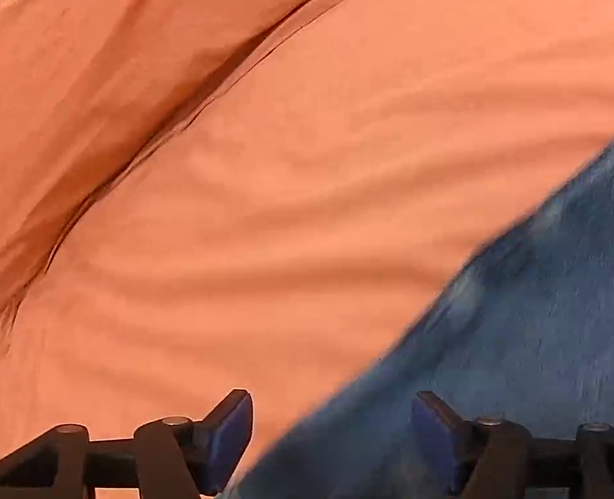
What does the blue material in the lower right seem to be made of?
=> Denim-like woven fabric
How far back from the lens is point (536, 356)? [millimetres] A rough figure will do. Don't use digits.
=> One hundred ninety-nine millimetres.
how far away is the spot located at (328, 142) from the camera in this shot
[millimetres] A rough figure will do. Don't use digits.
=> Three hundred fifty-seven millimetres.
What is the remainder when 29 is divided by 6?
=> 5
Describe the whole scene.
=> The view is filled with cloth, seen up close. Soft orange fabric with gentle wrinkles and a dark fold or seam covers most of it, and a blue piece with faded patches fills the lower right. Two dark gripper fingers with bluish tips reach in from the bottom edge.
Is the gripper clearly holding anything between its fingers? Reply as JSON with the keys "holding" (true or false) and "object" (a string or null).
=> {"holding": false, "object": null}
